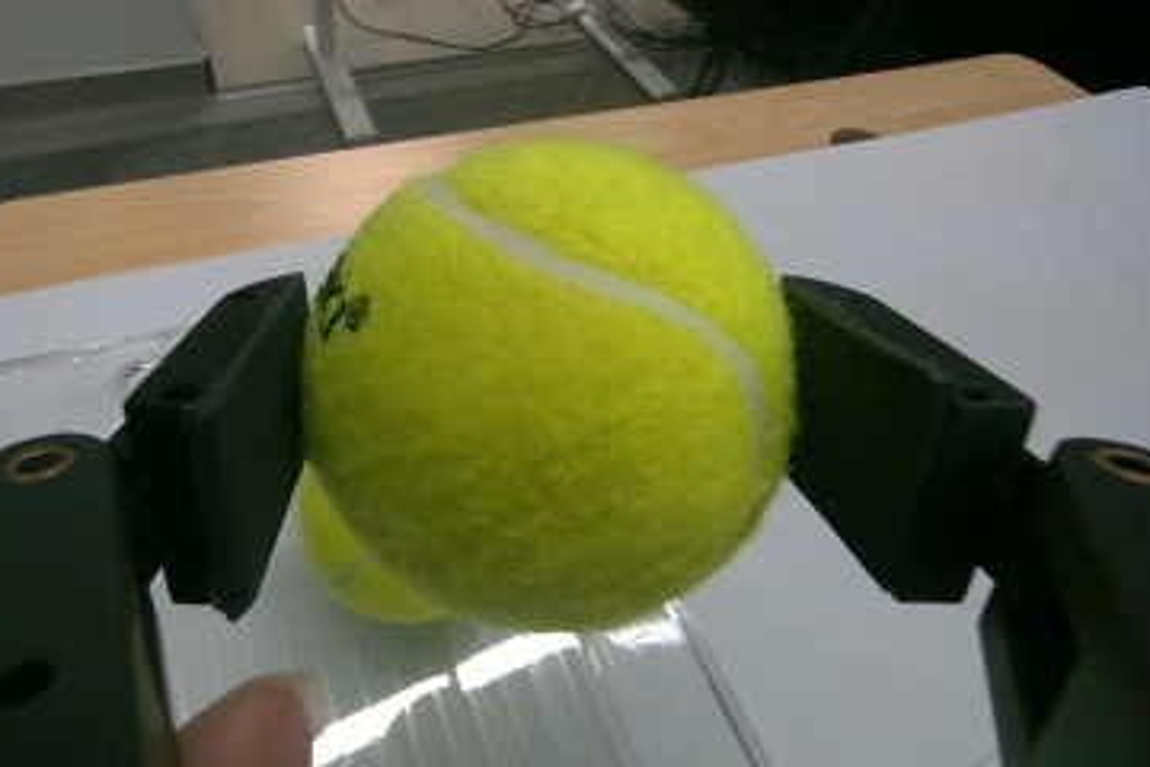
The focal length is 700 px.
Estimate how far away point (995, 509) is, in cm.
7.7
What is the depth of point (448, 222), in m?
0.087
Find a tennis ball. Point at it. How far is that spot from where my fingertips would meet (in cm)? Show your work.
Where the fingertips would meet: at (525, 353), depth ≈ 10.8 cm
Tennis ball: at (547, 388), depth ≈ 8.0 cm
Forward = object depth − fingertip depth = 8.0 − 10.8 = -2.8 cm
Right of the fingertips ≈ 0.1 cm
Down from the fingertips ≈ 0.5 cm
Distance = √(forward² + right² + down²) = √((-2.8)² + 0.1² + 0.5²) = 2.8 cm
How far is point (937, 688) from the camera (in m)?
0.230
